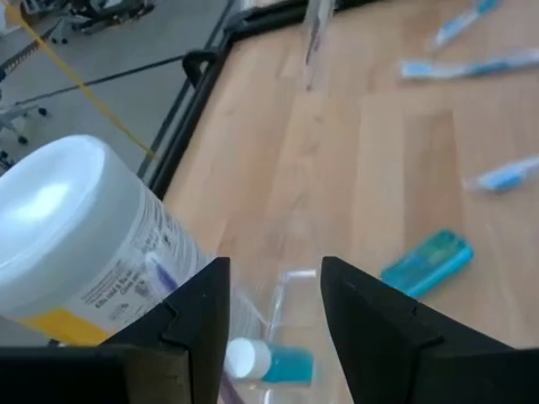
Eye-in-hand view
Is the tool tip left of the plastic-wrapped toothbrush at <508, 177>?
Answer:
Yes
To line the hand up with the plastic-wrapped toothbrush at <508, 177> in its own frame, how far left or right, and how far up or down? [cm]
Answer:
Right by 21.7 cm, down by 2.7 cm
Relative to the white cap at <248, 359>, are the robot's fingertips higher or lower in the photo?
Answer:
Higher
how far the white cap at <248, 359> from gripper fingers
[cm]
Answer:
Approximately 12.9 cm
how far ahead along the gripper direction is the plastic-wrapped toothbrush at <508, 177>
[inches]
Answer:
Approximately 7.9 in
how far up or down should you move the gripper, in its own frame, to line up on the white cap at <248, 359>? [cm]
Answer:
Down by 10.4 cm
